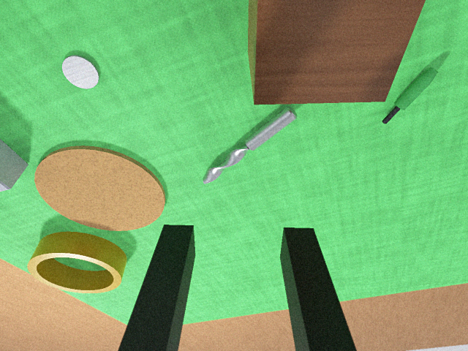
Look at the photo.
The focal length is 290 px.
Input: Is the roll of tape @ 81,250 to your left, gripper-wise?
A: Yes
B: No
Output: A
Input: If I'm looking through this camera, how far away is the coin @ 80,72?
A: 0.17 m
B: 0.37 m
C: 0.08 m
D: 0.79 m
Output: A
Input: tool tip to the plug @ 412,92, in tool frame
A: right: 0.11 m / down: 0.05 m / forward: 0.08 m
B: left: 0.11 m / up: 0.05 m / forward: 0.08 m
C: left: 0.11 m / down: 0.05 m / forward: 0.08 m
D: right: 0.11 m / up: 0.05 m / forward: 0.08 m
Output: D
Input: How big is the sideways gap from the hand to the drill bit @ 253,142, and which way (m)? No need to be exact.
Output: right: 0.01 m
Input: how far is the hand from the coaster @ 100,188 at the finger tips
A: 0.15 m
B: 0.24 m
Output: A
